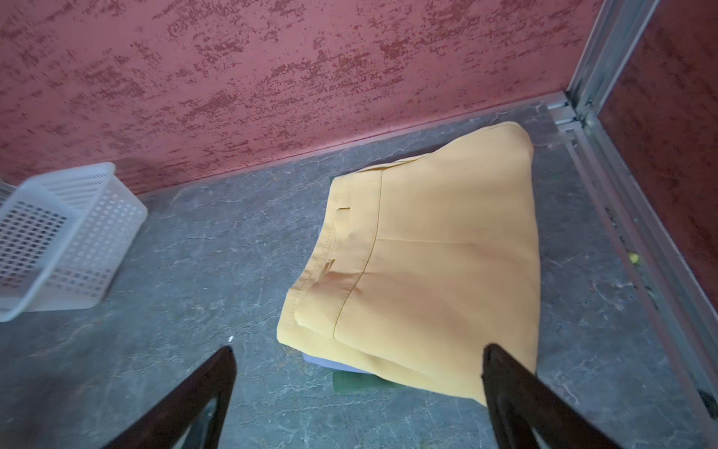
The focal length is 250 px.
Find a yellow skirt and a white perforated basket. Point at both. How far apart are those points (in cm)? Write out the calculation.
Yellow skirt: at (417, 286), depth: about 21.6 cm
White perforated basket: at (61, 253), depth: about 37.9 cm
Offset across the image: about 49.8 cm
Depth offset = 37.9 - 21.6 = 16.3 cm
Total distance = sqrt(offset across the image^2 + depth offset^2) = sqrt(49.8^2 + 16.3^2) = 52.4 cm
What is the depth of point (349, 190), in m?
0.31
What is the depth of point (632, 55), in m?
0.29
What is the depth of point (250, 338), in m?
0.33
